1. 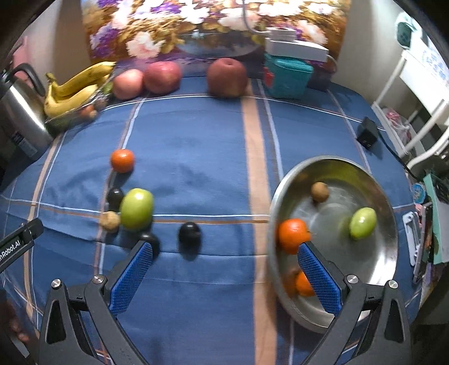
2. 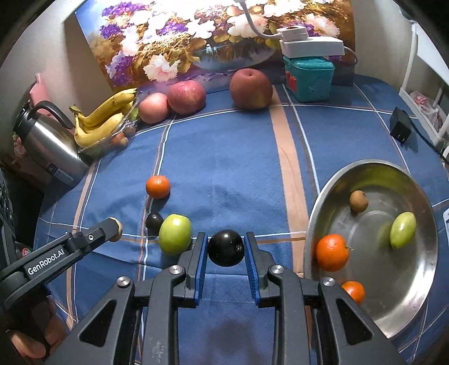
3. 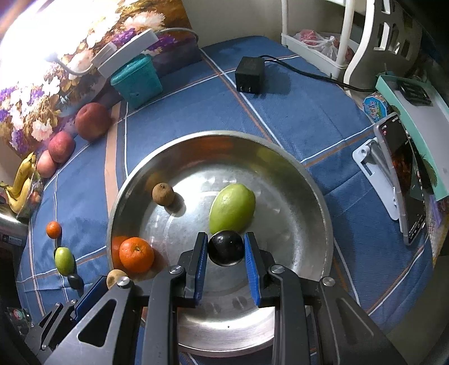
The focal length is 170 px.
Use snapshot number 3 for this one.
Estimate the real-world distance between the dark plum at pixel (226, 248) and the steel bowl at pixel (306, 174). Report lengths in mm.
101 millimetres.
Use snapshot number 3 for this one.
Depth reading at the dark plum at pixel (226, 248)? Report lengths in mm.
113 millimetres.
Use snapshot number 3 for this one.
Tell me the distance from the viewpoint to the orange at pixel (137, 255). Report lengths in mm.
152 millimetres.
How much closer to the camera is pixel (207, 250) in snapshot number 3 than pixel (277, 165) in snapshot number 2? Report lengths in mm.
102 millimetres.
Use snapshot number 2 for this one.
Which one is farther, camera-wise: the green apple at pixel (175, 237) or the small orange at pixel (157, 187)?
The small orange.
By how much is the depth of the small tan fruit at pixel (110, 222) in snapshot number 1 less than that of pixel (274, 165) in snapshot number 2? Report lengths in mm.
51 millimetres.
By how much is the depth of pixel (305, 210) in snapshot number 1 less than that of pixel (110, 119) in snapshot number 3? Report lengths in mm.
63 millimetres.
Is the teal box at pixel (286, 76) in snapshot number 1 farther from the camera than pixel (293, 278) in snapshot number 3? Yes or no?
Yes.
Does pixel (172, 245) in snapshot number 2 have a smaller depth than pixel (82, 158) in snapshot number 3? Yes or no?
Yes.
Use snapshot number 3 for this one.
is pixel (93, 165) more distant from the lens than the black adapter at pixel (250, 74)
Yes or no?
Yes.
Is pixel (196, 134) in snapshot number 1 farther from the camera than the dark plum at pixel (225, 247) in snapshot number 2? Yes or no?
Yes.
